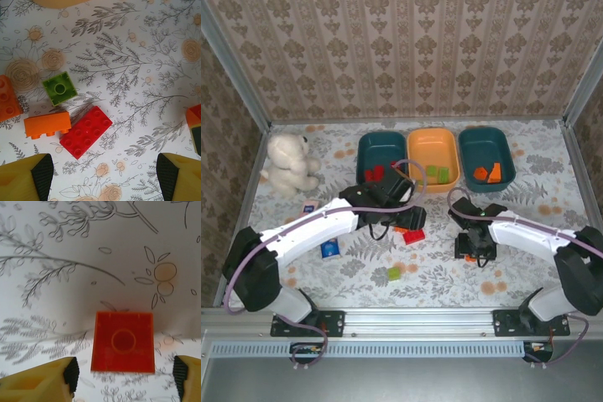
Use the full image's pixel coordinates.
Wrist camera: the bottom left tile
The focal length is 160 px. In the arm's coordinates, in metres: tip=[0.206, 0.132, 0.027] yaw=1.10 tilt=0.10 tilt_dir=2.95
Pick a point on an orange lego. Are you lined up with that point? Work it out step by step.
Orange lego: pixel (123, 341)
Going straight down, the gripper lands at: (126, 363)
Offset right in the image ≈ -0.001 m
Offset up in the image ≈ 0.016 m
Image right, in the arm's axes = (cos(yaw), sin(yaw)) = (cos(1.10), sin(1.10)) = (0.454, 0.891)
Image up, in the arm's axes = (-sin(yaw), cos(yaw)) = (-0.891, 0.454)
Move = offset right × image right + offset up × image up = -0.001 × (0.454, 0.891) + 0.016 × (-0.891, 0.454) = (-0.015, 0.006) m
Target = tip + move = (0.206, 0.132) + (-0.015, 0.006) = (0.191, 0.138) m
Length of the move = √((-0.015)² + 0.006²) = 0.016 m
Lined up (within 0.02 m)? 0.016 < 0.02, so yes
